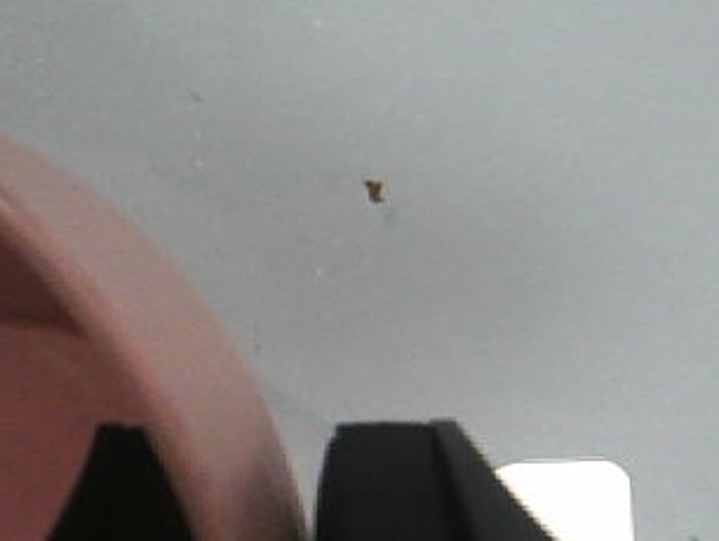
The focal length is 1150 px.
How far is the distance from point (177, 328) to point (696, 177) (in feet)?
0.313

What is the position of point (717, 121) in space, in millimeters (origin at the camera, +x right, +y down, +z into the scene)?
(62, -26, 207)

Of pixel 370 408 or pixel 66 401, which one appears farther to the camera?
pixel 370 408

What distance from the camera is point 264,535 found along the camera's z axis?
4.06 inches

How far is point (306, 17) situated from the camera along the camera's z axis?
0.647 ft

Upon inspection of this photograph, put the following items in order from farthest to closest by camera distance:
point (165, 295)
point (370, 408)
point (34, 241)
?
point (370, 408), point (165, 295), point (34, 241)

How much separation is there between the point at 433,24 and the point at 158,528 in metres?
0.128

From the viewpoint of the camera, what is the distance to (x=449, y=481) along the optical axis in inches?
3.97

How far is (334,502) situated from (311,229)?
10.1 centimetres

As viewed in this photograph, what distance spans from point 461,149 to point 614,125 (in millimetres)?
27

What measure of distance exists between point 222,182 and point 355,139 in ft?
0.079

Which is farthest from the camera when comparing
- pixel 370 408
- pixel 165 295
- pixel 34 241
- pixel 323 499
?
pixel 370 408

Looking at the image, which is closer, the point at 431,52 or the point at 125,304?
the point at 125,304

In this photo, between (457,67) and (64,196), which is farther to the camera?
(457,67)

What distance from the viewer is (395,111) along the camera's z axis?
0.654 ft

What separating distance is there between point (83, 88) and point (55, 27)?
0.012m

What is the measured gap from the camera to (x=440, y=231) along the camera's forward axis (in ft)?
0.660

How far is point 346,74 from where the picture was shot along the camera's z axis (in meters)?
0.198

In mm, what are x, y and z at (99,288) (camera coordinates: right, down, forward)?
(-37, 3, 165)

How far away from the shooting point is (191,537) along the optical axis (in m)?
0.095

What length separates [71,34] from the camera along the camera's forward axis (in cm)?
19.3

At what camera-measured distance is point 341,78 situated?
19.8 cm

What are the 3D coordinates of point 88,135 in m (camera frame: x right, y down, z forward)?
(-0.046, -0.023, 0.192)
